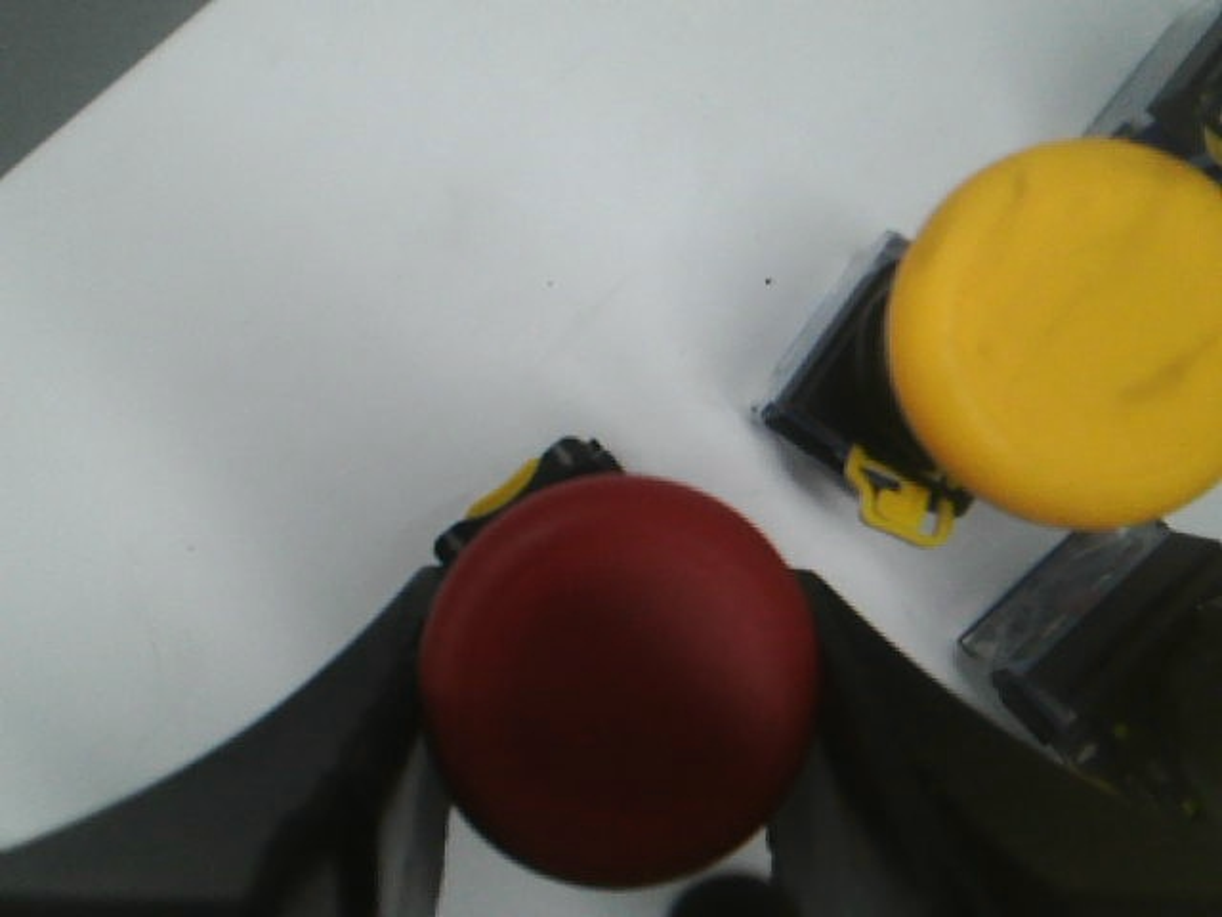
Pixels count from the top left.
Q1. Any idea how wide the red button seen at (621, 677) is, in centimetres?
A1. 4.0 cm

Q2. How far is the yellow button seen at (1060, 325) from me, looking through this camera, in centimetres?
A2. 9.0 cm

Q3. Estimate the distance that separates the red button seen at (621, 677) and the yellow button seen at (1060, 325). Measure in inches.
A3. 2.1 in

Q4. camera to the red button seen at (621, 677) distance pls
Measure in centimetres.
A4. 9.1 cm

